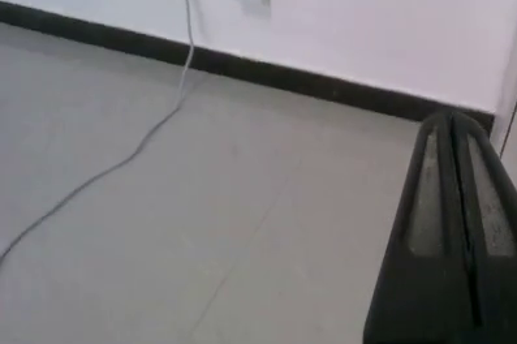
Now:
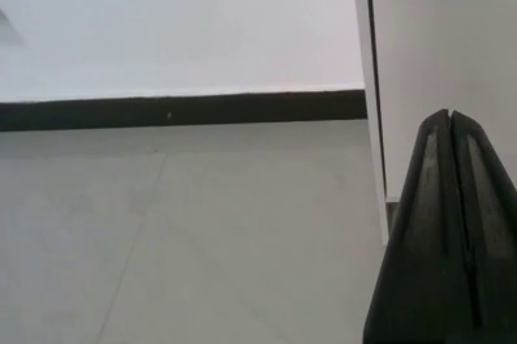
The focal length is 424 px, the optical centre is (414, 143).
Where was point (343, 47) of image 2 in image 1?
[482, 74]
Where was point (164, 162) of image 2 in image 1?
[326, 125]
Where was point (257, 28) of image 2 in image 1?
[426, 45]
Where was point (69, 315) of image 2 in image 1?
[248, 208]
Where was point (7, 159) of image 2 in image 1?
[222, 95]
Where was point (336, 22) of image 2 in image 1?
[484, 55]
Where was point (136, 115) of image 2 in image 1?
[315, 86]
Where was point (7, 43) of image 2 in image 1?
[259, 17]
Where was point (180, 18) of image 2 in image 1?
[377, 26]
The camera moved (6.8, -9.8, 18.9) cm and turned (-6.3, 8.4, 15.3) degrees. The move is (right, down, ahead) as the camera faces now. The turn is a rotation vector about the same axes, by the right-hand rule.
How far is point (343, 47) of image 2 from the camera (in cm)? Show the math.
Same point in image 1: (482, 74)
Lens distortion: small
Corrected for the turn = (482, 74) rotated by (6.3, -8.4, -15.3) degrees = (394, 19)
Disparity in x = 394 - 343 = 51 px
Pixels from centre = 394 - 414 = -20 px
Depth = (focal length * move right - pixels from centre * move ahead) / disparity = (424 * 6.8 - (-20) * 18.9) / 51 = (2883.2 - (-378)) / 51 = 3261.2 / 51 = 63.9 cm
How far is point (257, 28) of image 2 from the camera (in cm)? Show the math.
Same point in image 1: (426, 45)
Lens distortion: small
Corrected for the turn = (426, 45) rotated by (6.3, -8.4, -15.3) degrees = (330, 2)
Disparity in x = 330 - 257 = 73 px
Pixels from centre = 330 - 414 = -84 px
Depth = (focal length * move right - pixels from centre * move ahead) / disparity = (424 * 6.8 - (-84) * 18.9) / 73 = (2883.2 - (-1587.6)) / 73 = 4470.8 / 73 = 61.2 cm
